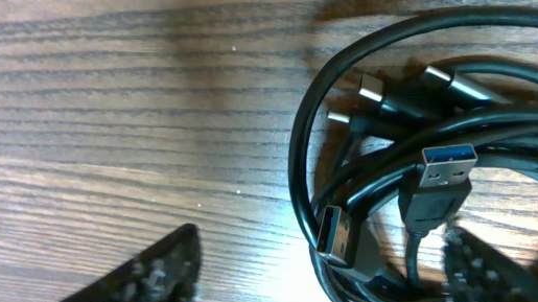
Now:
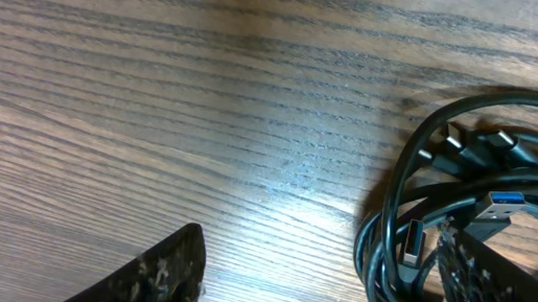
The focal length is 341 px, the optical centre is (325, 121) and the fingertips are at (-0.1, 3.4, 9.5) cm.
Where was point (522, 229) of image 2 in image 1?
[520, 186]
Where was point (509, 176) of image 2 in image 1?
[451, 124]
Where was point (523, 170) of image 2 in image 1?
[472, 113]
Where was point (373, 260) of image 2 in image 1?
[317, 260]
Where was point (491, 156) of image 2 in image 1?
[432, 102]
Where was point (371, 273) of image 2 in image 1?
[322, 275]
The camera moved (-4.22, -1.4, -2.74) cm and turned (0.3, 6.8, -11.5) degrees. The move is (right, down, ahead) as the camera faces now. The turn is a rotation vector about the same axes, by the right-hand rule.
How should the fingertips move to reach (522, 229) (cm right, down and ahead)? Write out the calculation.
Match in image 1: (520, 186)
Lens distortion: small
Without the rotation = (520, 186) rotated by (-0.3, -6.8, 11.5) degrees = (454, 216)
Shift in x = 454 - 522 = -68 px
Pixels from centre = 454 - 325 = 129 px
Depth = (focal length * move right - pixels from centre * move ahead) / shift = (341 * (-4.22) - 129 * (-2.74)) / (-68) = (-1439.02 - (-353.46)) / (-68) = -1085.56 / (-68) = 16.0 cm
Right of the camera: about 9.4 cm
Down from the camera: about 5.1 cm
Offset = (right, down, depth) - fingertips = (9.4, 5.1, 16.0) - (-0.1, 3.4, 9.5) = (9.5, 1.7, 6.5) cm
Would closing now pinch that exact spot? no
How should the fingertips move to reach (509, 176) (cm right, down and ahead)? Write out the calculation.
Match in image 1: (451, 124)
Lens distortion: small
Without the rotation = (451, 124) rotated by (-0.3, -6.8, 11.5) degrees = (404, 146)
Shift in x = 404 - 509 = -105 px
Pixels from centre = 404 - 325 = 79 px
Depth = (focal length * move right - pixels from centre * move ahead) / shift = (341 * (-4.22) - 79 * (-2.74)) / (-105) = (-1439.02 - (-216.46)) / (-105) = -1222.56 / (-105) = 11.6 cm
Right of the camera = (x - centre x) * depth / focal length = (509 - 325) * 11.6 / 341 = 6.3 cm
Down from the camera = (y - centre y) * depth / focal length = (176 - 121) * 11.6 / 341 = 1.9 cm
Offset = (right, down, depth) - fingertips = (6.3, 1.9, 11.6) - (-0.1, 3.4, 9.5) = (6.4, -1.5, 2.1) cm
Would closing now pinch that exact spot? no
